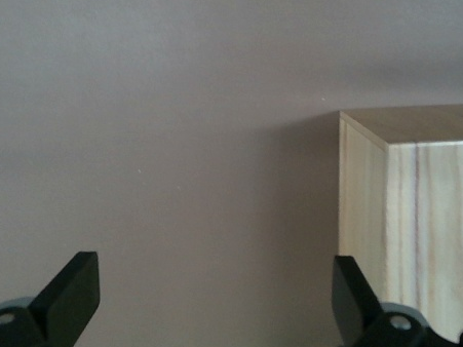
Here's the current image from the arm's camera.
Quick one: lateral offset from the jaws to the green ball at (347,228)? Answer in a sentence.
There isn't a green ball in this view.
Would a move to the left bring the gripper in line with the box at (453,217)? True or false?
False.
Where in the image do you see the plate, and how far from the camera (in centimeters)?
I can't spot any plate.
